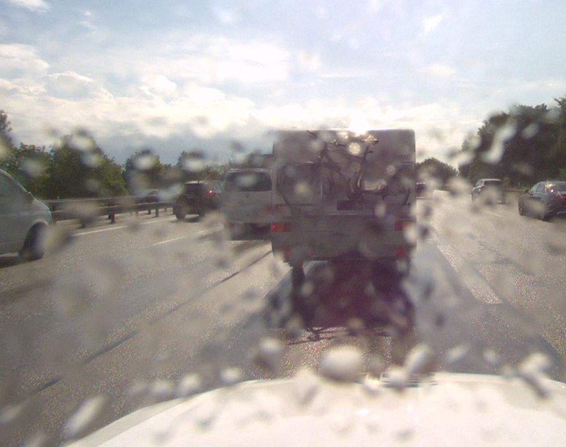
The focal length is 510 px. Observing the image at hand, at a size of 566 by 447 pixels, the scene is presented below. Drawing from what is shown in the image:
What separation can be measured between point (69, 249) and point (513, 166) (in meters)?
51.6

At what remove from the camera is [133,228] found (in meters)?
19.9

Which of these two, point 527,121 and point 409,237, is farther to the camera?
point 527,121

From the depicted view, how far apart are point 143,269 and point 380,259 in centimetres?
455

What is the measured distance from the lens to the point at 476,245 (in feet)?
38.2

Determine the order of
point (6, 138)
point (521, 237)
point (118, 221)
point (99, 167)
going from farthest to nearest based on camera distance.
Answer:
point (99, 167)
point (6, 138)
point (118, 221)
point (521, 237)

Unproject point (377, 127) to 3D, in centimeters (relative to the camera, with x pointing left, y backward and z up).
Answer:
(-149, -770, 145)

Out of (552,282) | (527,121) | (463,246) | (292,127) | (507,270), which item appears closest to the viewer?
(552,282)

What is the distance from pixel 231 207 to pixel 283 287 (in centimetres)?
840

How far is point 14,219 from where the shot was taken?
36.8 ft

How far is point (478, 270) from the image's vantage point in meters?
8.16

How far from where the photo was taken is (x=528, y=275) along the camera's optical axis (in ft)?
24.5

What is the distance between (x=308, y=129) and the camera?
7790 millimetres

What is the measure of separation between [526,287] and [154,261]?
23.4ft

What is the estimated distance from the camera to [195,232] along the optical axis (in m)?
17.0

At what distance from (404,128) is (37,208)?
812 cm

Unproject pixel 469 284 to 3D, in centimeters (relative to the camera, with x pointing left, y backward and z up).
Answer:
(-270, -712, -87)

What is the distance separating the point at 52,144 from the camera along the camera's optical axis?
74417mm

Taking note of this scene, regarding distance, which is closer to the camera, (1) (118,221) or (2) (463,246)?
(2) (463,246)

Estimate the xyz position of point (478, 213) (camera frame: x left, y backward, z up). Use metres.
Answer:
(-9.17, -22.82, 0.43)

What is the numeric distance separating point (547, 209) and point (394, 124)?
1249cm

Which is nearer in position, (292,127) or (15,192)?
(292,127)

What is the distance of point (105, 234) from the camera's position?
58.5 feet
